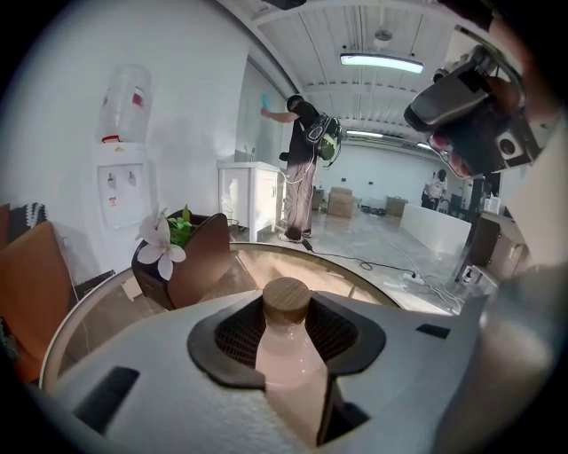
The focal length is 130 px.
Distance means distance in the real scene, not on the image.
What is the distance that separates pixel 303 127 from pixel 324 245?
1.26 meters

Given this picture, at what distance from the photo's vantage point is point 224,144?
1.22m

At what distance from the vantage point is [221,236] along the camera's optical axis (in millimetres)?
235

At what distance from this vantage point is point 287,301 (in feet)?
0.25

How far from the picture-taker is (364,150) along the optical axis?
4.17 meters

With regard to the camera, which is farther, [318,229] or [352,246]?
[318,229]

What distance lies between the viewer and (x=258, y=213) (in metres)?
1.25

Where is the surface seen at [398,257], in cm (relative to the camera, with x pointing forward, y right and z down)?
(123.1, 131.7, 38.6)

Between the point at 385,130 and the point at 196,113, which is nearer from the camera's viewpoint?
the point at 196,113

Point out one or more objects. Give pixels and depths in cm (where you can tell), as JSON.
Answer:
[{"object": "white flower", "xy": [180, 253]}, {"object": "water dispenser", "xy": [120, 168]}, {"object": "round wooden cap", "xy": [287, 301], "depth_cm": 7.8}, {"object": "container", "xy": [287, 350]}, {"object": "white cabinet", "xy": [252, 196], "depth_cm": 115.7}]

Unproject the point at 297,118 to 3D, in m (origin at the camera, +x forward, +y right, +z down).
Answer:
(1.082, 0.141, -1.015)

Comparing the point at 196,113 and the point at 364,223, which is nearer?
the point at 196,113

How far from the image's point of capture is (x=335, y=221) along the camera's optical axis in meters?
2.57

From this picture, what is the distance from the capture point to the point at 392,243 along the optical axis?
1.61 metres

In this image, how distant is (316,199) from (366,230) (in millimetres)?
1494

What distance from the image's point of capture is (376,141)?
3844 mm

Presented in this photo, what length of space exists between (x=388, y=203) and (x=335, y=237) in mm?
4128

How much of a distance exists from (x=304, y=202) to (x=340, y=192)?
2.24 metres
